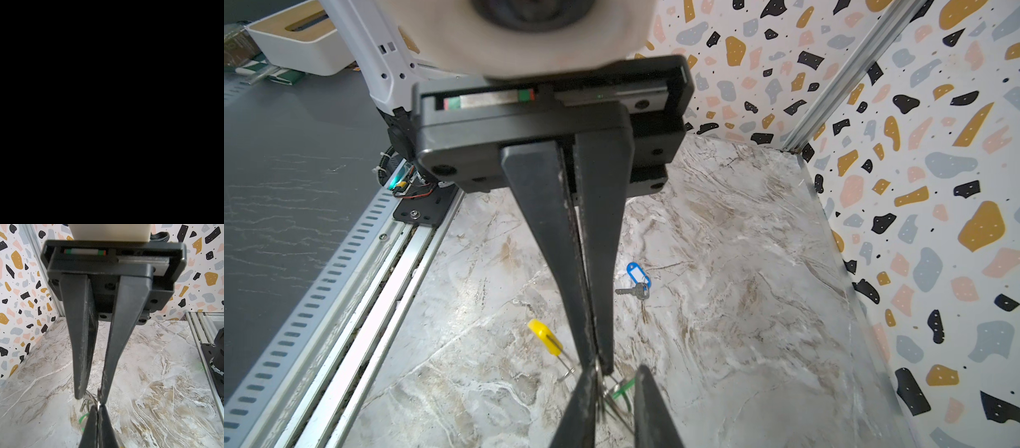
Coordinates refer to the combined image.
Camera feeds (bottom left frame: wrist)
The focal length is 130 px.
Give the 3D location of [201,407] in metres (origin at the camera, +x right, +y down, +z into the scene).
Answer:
(0.244, 0.186, 0.371)

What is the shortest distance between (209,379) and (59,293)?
0.50 metres

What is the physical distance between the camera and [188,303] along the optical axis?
67.4cm

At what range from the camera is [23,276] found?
55.2cm

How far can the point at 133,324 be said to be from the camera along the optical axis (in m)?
0.08

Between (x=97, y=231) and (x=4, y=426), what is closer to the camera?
(x=97, y=231)

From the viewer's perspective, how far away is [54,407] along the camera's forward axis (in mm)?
379

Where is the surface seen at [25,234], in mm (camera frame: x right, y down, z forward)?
(-401, -438, 557)

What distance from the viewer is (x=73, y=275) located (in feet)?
0.27

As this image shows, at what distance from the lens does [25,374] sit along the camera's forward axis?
475mm

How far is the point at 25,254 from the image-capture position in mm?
556

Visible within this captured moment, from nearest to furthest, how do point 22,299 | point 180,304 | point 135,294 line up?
point 135,294, point 22,299, point 180,304

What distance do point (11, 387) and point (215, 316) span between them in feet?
3.06

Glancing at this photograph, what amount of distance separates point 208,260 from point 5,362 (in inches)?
36.19

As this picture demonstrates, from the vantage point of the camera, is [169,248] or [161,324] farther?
[161,324]

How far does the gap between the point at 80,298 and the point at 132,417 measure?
1.220 feet

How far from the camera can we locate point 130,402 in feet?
1.26
